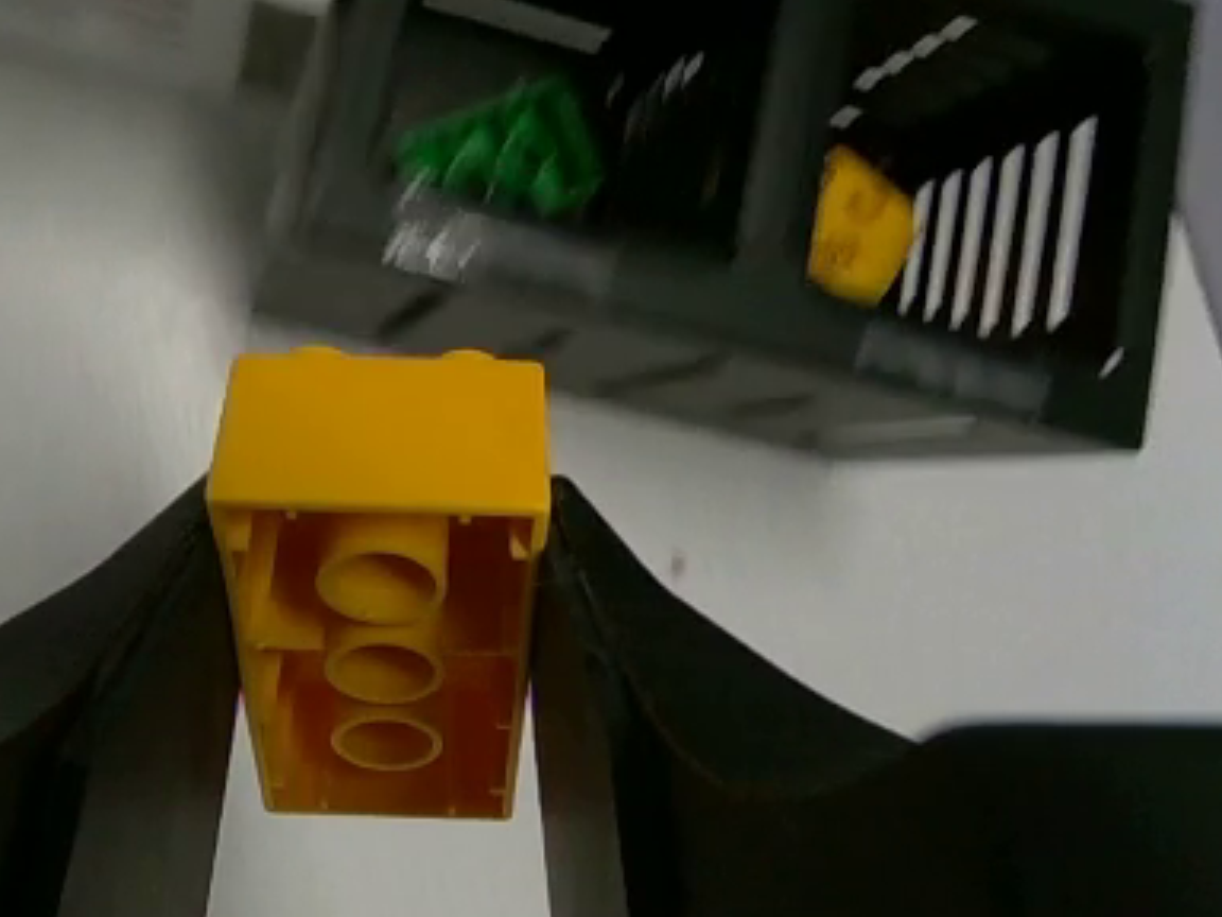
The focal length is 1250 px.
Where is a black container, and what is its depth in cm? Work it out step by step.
Position in the image: (743, 14)
Endpoints: (329, 24), (1160, 278)
Size in pixels = √((1160 - 329)² + (278 - 24)²) = 869 px
True size ≈ 19.1 cm
Distance from the camera = focal length · true size / size in pixels = 1250 · 19.1 / 869 = 27.5 cm
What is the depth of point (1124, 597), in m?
0.416
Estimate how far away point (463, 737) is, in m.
0.154
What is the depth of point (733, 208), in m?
0.261
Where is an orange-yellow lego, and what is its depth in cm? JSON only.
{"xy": [373, 482], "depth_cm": 12.2}
